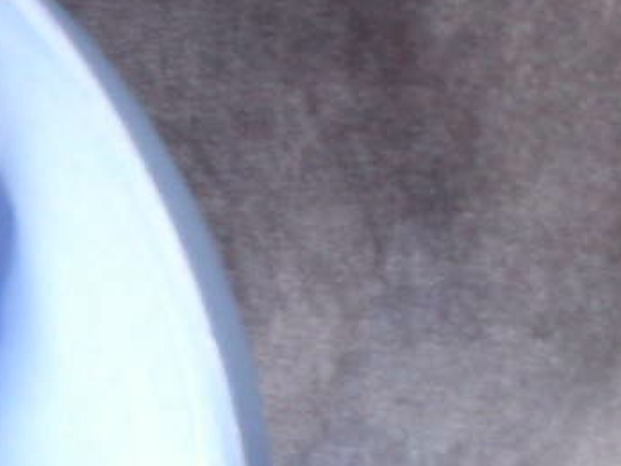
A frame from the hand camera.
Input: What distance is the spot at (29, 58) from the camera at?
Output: Around 138 millimetres.
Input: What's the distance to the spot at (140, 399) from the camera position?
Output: It's roughly 141 millimetres from the lens.
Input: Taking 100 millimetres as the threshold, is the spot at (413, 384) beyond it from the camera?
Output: Yes.
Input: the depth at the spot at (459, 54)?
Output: Its depth is about 188 millimetres.
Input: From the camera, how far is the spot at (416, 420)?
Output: Its depth is about 192 millimetres.
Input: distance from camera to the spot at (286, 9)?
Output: It's 212 millimetres away.
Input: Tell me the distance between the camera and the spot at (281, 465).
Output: Depth: 211 millimetres.
